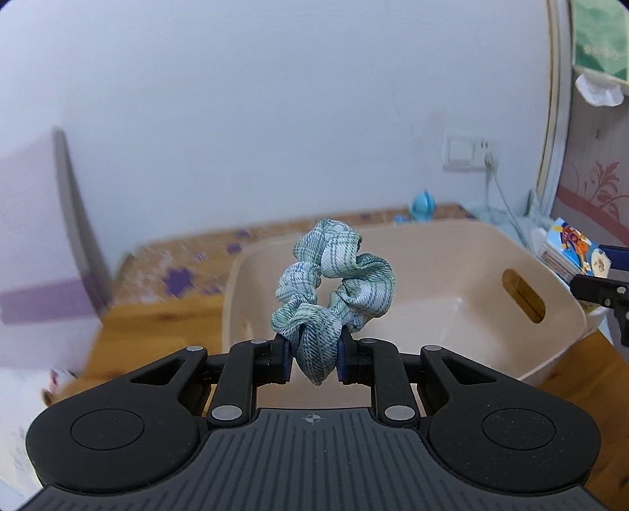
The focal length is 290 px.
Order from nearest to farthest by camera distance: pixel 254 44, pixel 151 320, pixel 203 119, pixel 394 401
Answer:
pixel 394 401 < pixel 151 320 < pixel 254 44 < pixel 203 119

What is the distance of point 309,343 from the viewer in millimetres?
119

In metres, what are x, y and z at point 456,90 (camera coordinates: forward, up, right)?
(0.507, 0.364, 0.310)

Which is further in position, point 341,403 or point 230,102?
point 230,102

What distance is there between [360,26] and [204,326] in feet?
1.855

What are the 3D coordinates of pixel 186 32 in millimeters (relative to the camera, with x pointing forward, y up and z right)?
(356, 389, -217)

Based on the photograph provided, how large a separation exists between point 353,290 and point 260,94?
1.500 feet

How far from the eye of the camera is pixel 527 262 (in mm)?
255

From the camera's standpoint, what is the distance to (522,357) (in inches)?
9.58

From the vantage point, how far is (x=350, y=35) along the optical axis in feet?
1.373

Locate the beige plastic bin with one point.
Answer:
[558, 334]

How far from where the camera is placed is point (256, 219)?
586 mm

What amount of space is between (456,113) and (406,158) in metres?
0.166

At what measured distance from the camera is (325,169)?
1.831ft

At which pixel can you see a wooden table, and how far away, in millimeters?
(157, 334), 345 millimeters

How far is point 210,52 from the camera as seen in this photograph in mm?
391

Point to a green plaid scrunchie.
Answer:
(334,291)

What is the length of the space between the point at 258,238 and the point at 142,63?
405 mm

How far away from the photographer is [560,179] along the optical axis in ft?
2.041

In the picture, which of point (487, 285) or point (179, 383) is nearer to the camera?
point (179, 383)

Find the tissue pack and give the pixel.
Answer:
(574, 256)
